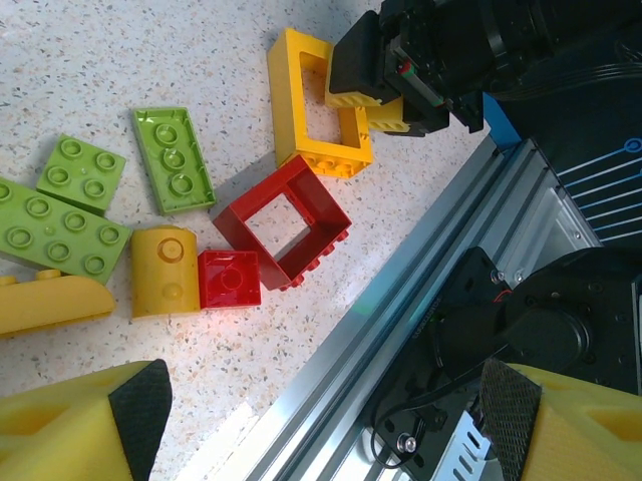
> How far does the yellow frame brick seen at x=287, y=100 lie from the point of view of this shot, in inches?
~10.6 in
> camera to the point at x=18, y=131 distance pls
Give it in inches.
~7.9 in
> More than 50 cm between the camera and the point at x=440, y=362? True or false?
false
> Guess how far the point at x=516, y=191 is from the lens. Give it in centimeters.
~44.3 cm
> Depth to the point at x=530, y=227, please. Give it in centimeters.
~43.4 cm
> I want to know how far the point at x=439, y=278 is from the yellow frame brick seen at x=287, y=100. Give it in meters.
~0.195 m
